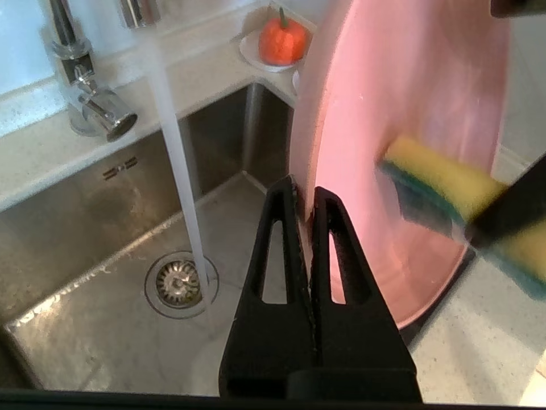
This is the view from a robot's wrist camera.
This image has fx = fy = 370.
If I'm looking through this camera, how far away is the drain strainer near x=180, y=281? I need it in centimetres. around 62.8 cm
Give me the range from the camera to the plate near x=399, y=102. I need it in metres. around 0.176 m
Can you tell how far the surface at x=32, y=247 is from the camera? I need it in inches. around 18.8 in
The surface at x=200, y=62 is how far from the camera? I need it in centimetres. around 59.2 cm
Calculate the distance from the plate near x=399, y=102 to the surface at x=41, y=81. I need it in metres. around 0.454 m
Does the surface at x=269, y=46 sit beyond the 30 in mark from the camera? nope
